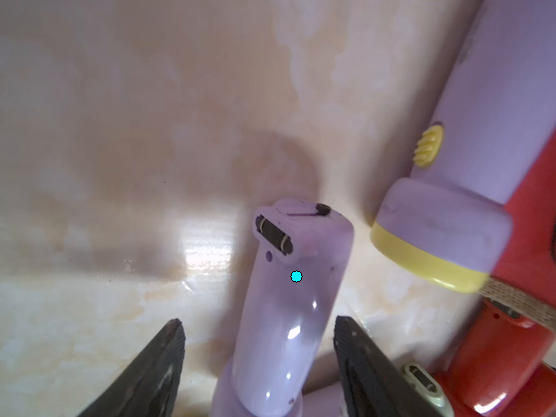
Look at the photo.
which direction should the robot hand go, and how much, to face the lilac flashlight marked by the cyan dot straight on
right: 1.3cm, up: 3.1cm
